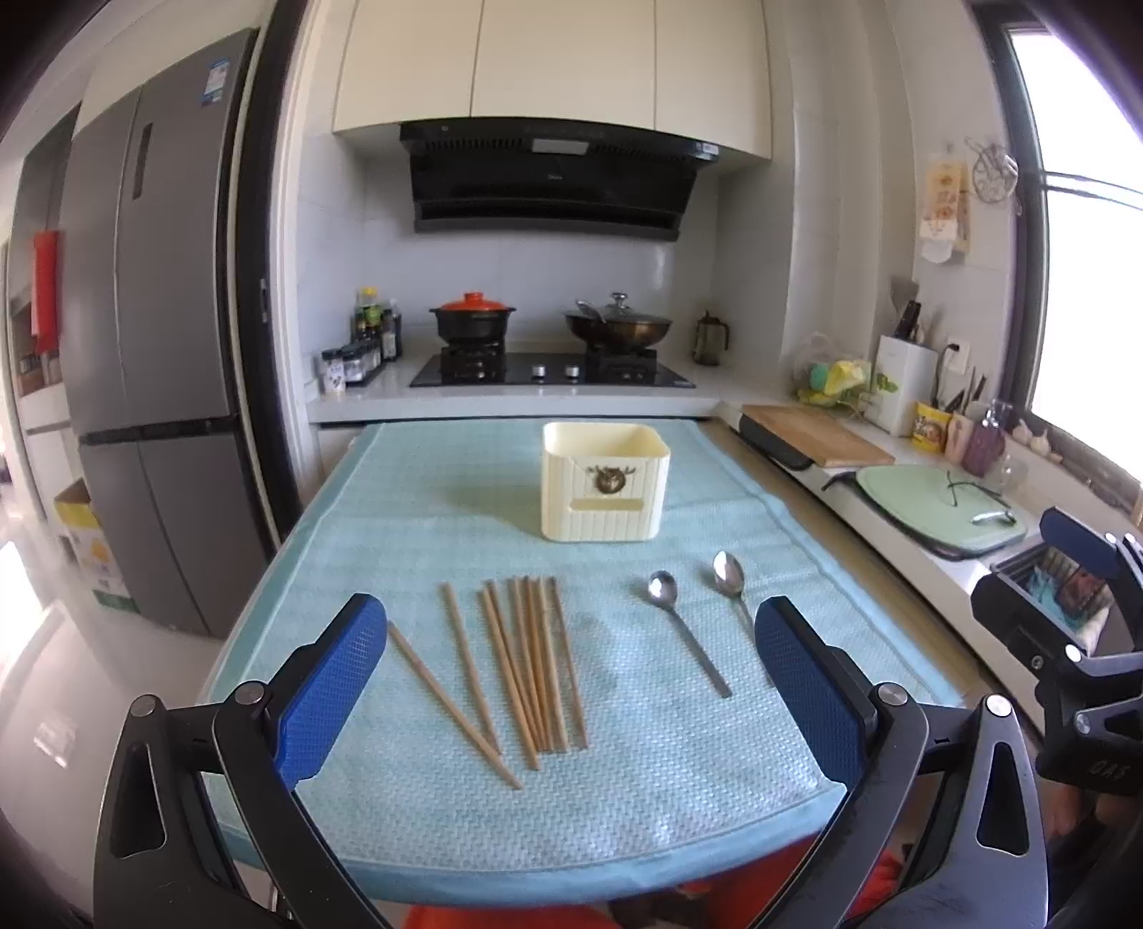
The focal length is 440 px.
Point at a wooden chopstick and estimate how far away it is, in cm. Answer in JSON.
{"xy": [470, 730], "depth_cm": 31.5}
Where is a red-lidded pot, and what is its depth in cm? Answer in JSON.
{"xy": [473, 321], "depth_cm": 112.9}
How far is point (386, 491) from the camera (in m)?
0.681
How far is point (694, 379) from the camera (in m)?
1.229
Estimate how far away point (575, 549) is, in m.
0.571
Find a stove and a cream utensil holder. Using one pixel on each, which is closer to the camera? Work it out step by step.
Stove: at (486, 362), depth ~ 118.9 cm
Cream utensil holder: at (601, 472), depth ~ 54.0 cm
Comparison: 54.0 < 118.9
Answer: cream utensil holder
